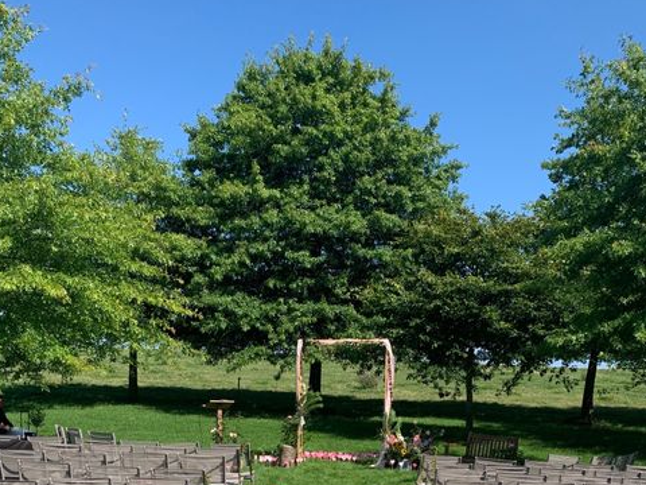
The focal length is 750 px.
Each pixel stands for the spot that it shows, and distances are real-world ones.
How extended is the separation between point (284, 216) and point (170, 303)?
23.3 ft

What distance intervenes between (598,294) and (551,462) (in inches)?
187

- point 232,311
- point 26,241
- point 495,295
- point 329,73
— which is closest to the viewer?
point 26,241

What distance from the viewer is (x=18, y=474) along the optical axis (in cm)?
955

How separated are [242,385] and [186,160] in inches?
538

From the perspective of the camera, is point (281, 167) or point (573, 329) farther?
point (281, 167)

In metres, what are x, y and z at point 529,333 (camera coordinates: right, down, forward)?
(5.53, 2.43, 20.20)

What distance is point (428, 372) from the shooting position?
2218 centimetres

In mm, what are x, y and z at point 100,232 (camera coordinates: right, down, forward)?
(-4626, -210, 15505)

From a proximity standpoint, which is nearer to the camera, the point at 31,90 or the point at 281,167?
the point at 31,90

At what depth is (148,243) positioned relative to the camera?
20822mm

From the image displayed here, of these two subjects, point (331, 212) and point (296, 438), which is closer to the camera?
point (296, 438)

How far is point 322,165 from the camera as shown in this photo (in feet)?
86.5

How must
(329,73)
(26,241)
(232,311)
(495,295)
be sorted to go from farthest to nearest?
(329,73) → (232,311) → (495,295) → (26,241)

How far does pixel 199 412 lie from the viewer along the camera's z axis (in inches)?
1037

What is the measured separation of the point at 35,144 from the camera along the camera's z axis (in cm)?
1607

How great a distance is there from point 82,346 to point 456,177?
55.2ft

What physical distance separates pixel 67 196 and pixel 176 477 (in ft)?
27.3

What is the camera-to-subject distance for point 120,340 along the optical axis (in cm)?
2017

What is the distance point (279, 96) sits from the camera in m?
27.3

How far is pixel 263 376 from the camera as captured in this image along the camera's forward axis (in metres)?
42.0

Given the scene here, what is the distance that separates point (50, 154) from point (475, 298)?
11230mm

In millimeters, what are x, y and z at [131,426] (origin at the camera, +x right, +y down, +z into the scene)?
(-5634, 5395, 21958)
